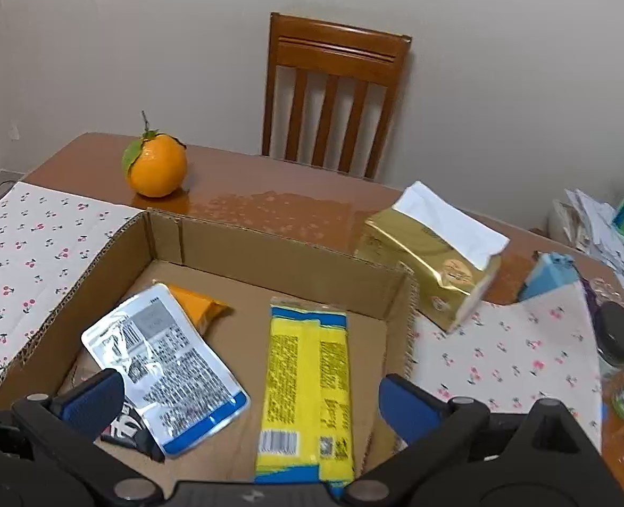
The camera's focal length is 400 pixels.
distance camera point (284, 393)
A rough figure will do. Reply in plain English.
Around 28 cm.
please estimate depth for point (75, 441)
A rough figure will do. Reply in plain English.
Around 6 cm.
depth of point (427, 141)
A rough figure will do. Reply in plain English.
116 cm from the camera.
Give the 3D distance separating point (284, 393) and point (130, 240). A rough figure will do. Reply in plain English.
Straight line: 19 cm.
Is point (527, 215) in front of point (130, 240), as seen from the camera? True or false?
false
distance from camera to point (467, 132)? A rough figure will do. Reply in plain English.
Roughly 111 cm from the viewpoint.
